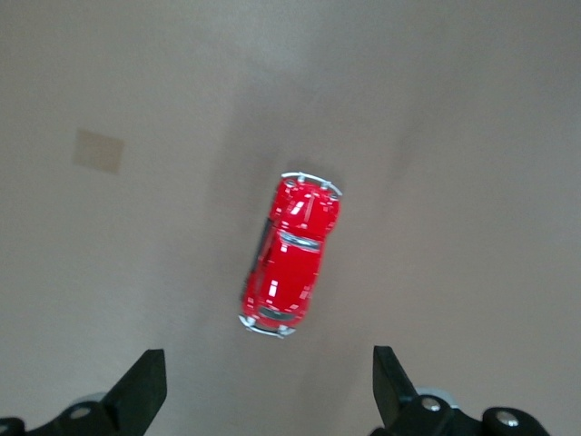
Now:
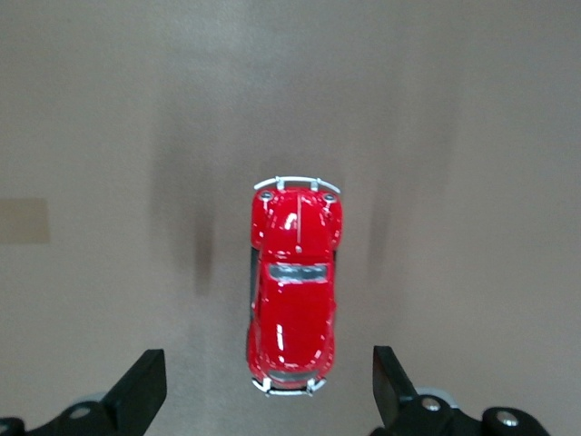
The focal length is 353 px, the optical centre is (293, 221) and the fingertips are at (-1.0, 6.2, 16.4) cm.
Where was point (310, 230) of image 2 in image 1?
[314, 215]
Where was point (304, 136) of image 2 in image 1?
[326, 149]
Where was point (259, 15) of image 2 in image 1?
[317, 55]
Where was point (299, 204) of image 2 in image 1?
[312, 196]
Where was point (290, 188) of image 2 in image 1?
[308, 183]
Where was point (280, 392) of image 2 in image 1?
[258, 330]
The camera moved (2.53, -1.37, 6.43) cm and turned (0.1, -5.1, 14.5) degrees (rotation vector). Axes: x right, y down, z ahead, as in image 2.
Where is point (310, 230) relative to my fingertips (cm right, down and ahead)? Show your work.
Same point in image 1: (314, 215)
Lens distortion: small
Corrected for the turn = (314, 215) rotated by (-0.1, 5.1, -14.5) degrees = (343, 206)
Shift in x = 343 - 310 = 33 px
Pixels from centre = 343 - 293 = 50 px
Depth = (focal length * move right - pixels from centre * move ahead) / shift = (353 * 2.53 - 50 * 6.43) / 33 = (893.09 - 321.5) / 33 = 571.59 / 33 = 17.3 cm
Right of the camera = (x - centre x) * depth / focal length = (310 - 293) * 17.3 / 353 = 0.8 cm
Down from the camera = (y - centre y) * depth / focal length = (230 - 221) * 17.3 / 353 = 0.4 cm
Offset = (right, down, depth) - fingertips = (0.8, 0.4, 17.3) - (-1.0, 6.2, 16.4) = (1.8, -5.8, 0.9) cm
Between the fingers? no
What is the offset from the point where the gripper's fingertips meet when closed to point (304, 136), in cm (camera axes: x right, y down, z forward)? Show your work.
Same point in image 1: (326, 149)
Lens distortion: small
Corrected for the turn = (326, 149) rotated by (-0.1, 5.1, -14.5) degrees = (338, 139)
Shift in x = 338 - 304 = 34 px
Pixels from centre = 338 - 293 = 45 px
Depth = (focal length * move right - pixels from centre * move ahead) / shift = (353 * 2.53 - 45 * 6.43) / 34 = (893.09 - 289.35) / 34 = 603.74 / 34 = 17.8 cm
Right of the camera = (x - centre x) * depth / focal length = (304 - 293) * 17.8 / 353 = 0.6 cm
Down from the camera = (y - centre y) * depth / focal length = (136 - 221) * 17.8 / 353 = -4.3 cm
Offset = (right, down, depth) - fingertips = (0.6, -4.3, 17.8) - (-1.0, 6.2, 16.4) = (1.6, -10.5, 1.4) cm
Between the fingers? no
